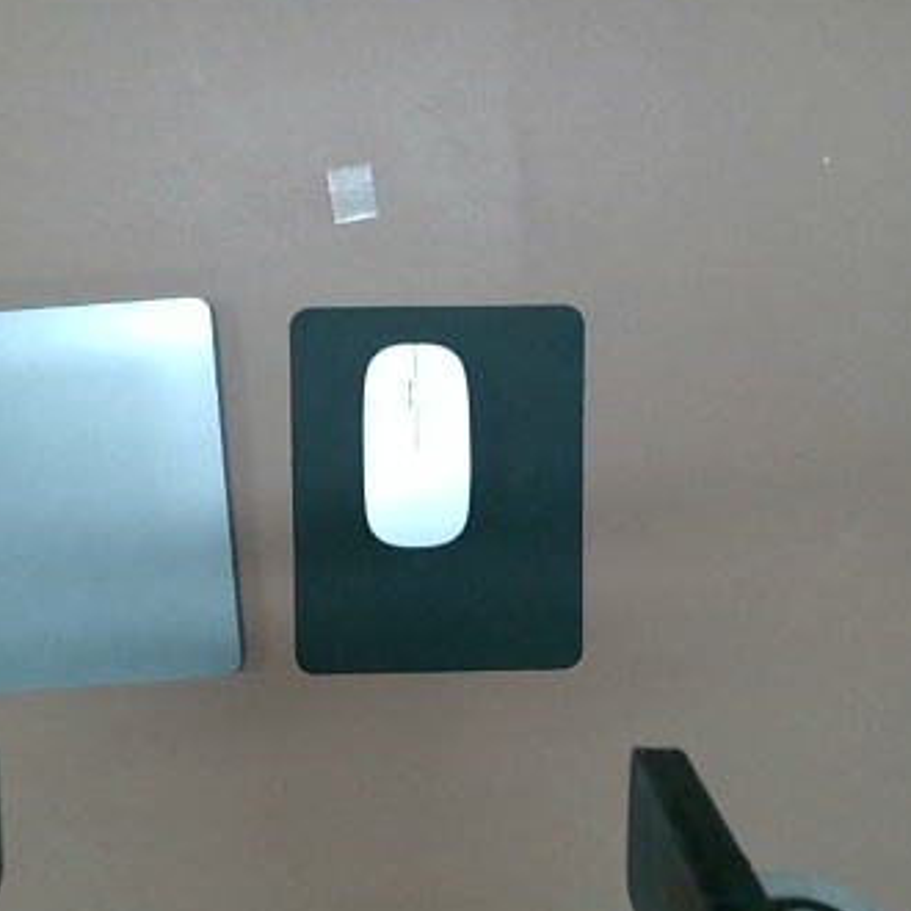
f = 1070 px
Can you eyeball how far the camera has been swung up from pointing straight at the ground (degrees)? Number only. 10
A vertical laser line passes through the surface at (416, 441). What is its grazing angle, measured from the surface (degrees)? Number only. 90
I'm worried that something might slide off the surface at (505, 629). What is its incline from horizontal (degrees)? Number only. 1
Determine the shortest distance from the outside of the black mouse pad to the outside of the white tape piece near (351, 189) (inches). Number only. 1.8
